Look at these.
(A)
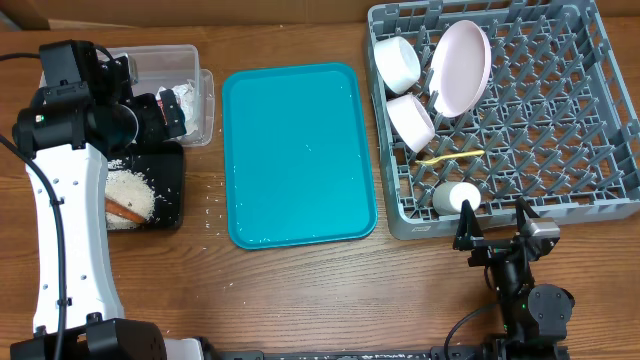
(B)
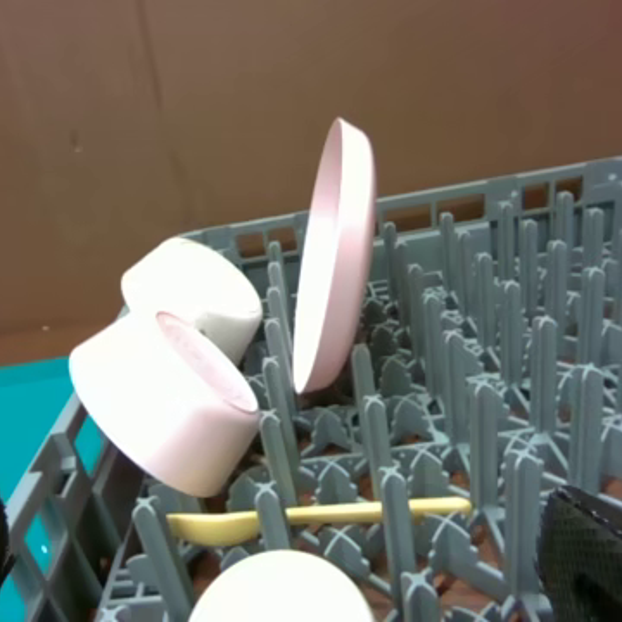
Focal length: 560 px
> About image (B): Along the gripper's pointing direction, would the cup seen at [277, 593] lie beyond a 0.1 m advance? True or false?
False.
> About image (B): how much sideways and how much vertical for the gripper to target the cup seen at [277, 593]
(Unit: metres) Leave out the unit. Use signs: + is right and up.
(+0.002, -0.075)
